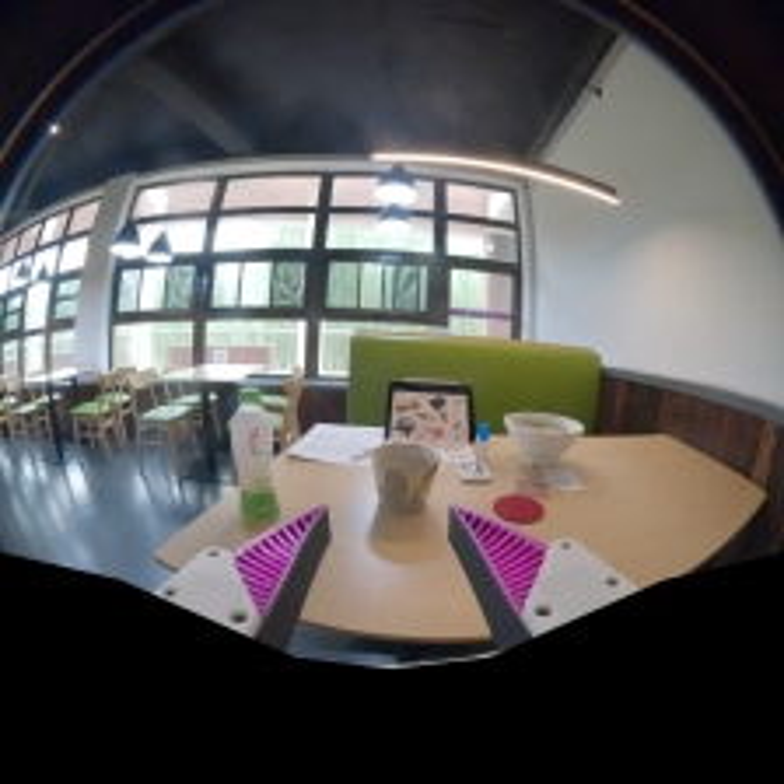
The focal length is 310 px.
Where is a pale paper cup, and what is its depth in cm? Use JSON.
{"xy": [407, 477], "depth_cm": 42.8}
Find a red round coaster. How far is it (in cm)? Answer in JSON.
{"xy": [519, 509], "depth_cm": 44.0}
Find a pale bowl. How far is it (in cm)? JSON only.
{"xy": [544, 439], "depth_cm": 57.9}
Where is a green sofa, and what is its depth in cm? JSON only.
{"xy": [491, 372], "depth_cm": 140.6}
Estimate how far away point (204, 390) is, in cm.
181.8
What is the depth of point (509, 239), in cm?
338.7
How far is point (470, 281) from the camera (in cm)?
339.5
